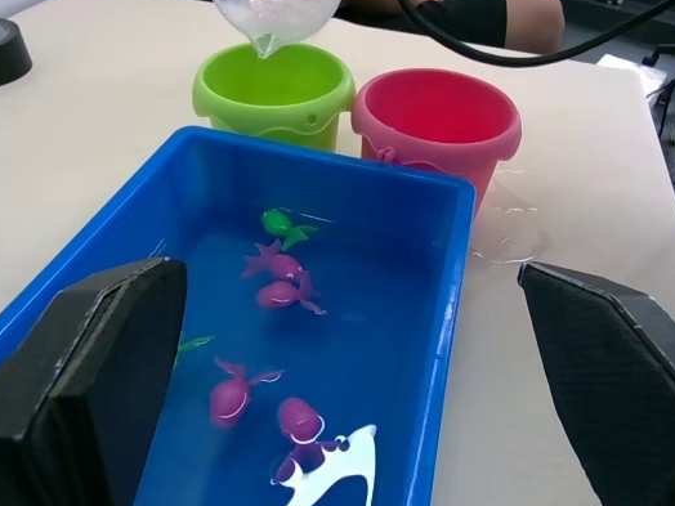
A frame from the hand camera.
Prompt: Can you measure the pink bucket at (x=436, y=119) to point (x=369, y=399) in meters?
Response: 0.240 m

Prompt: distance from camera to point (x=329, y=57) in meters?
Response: 0.404 m

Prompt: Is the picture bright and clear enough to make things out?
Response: Yes, the scene is well lit and the main objects are easy to make out, though the image is slightly soft.

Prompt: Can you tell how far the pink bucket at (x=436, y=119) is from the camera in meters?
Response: 0.405 m

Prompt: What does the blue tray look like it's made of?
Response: Smooth plastic

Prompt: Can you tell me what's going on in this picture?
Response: A gripper is held over a blue tray containing small purple and green fish-like toys and a white object, with a green bucket and a pink bucket behind it on a pale table.

